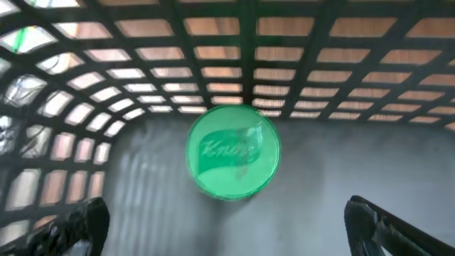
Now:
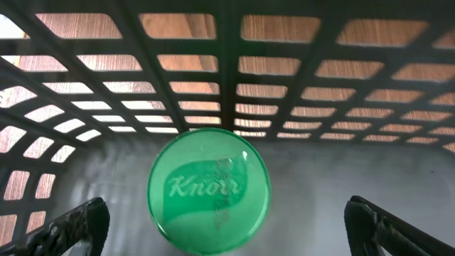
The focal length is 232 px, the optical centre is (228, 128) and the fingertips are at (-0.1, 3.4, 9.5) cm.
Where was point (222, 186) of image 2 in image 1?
[242, 149]
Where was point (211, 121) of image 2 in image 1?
[235, 101]
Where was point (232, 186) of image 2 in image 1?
[249, 149]
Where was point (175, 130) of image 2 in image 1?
[205, 109]
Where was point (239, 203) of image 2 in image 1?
[255, 161]
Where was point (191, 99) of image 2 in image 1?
[219, 81]
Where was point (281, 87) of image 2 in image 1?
[290, 70]
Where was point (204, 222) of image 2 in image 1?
[228, 174]
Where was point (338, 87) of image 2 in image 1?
[337, 70]
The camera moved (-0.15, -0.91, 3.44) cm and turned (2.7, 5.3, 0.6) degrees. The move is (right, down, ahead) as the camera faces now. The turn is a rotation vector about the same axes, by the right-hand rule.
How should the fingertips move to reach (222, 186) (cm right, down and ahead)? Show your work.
Same point in image 1: (242, 149)
Lens distortion: small
With the camera's turn undone = (242, 149) rotated by (-2.7, -5.3, -0.6) degrees = (221, 160)
Disparity in y = 160 - 186 = -26 px
Pixels from centre = 160 - 128 = 32 px
Depth = (focal length × move down - pixels from centre × move ahead) / disparity = (232 × (-0.91) - 32 × 3.44) / (-26) = (-211.12 - 110.08) / (-26) = -321.2 / (-26) = 12.4 cm
Right of the camera = (x - centre x) × depth / focal length = (222 - 228) × 12.4 / 232 = -0.3 cm
Down from the camera = (y - centre y) × depth / focal length = (186 - 128) × 12.4 / 232 = 3.1 cm
From the fingertips = (right, down, depth) - fingertips = (-0.3, 3.1, 12.4) - (-0.1, 3.4, 9.5) = (-0.2, -0.3, 2.9) cm
If I closed now, would that point be between the fingertips? no
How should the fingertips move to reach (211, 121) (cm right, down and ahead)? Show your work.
Same point in image 1: (235, 101)
Lens distortion: small
With the camera's turn undone = (235, 101) rotated by (-2.7, -5.3, -0.6) degrees = (213, 112)
Disparity in y = 112 - 121 = -9 px, too small to triangulate
Depth by eye ≈ 16.8 cm
Right of the camera = (x - centre x) × depth / focal length = (211 - 228) × 16.8 / 232 = -1.2 cm
Down from the camera = (y - centre y) × depth / focal length = (121 - 128) × 16.8 / 232 = -0.5 cm
From the fingertips = (right, down, depth) - fingertips = (-1.2, -0.5, 16.8) - (-0.1, 3.4, 9.5) = (-1.1, -3.9, 7.3) cm
If I closed now, would that point be between the fingertips? no
